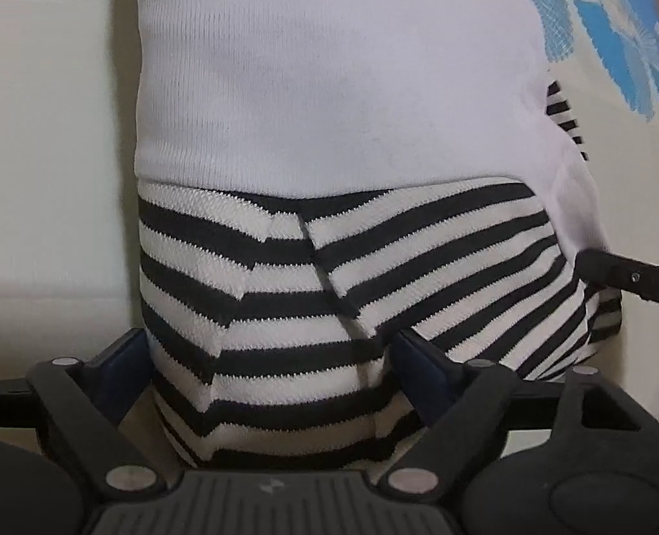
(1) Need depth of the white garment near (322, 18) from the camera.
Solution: 4.8 inches
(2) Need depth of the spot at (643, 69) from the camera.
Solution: 23.3 inches
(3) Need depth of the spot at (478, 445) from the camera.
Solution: 2.9 inches
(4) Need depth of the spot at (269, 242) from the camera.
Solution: 4.9 inches
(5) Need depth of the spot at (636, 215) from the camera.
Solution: 17.5 inches
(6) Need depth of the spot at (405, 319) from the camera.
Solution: 5.8 inches
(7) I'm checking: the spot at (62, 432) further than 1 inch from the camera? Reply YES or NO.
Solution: YES
